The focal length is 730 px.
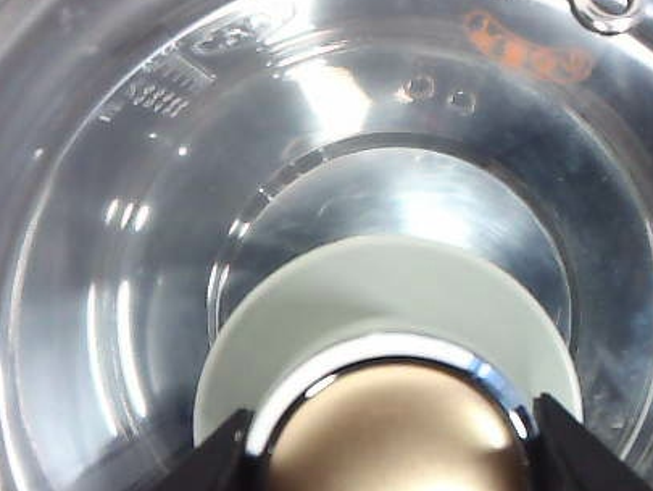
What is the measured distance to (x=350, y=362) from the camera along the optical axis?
104mm

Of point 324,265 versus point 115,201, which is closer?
point 324,265

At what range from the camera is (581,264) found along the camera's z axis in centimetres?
25.6

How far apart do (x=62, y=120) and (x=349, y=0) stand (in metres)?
0.076

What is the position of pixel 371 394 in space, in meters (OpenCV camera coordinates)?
(0.006, 0.021, 0.103)

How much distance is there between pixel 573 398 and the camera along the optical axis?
0.132m

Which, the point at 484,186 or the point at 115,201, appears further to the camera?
the point at 484,186

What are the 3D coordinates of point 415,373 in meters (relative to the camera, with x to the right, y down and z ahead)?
(0.012, 0.018, 0.102)

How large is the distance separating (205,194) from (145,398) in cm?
7.1

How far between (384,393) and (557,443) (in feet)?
0.089

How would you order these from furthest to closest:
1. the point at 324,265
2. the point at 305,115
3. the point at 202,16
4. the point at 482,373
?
the point at 305,115
the point at 202,16
the point at 324,265
the point at 482,373

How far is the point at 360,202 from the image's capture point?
26.3 cm

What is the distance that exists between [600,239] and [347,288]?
6.12 inches

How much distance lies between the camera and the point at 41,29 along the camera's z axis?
0.549ft

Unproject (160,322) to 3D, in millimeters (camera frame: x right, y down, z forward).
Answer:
(-56, 26, 256)

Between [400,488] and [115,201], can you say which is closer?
[400,488]

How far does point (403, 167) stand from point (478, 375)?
6.54 inches

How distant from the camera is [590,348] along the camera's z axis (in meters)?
0.257

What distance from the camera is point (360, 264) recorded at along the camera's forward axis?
130mm

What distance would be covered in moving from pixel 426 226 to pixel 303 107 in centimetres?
6.1

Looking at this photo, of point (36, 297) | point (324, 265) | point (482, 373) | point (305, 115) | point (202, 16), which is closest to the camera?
point (482, 373)

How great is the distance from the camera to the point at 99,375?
23.7cm

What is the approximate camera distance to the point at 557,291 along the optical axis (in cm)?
26.1
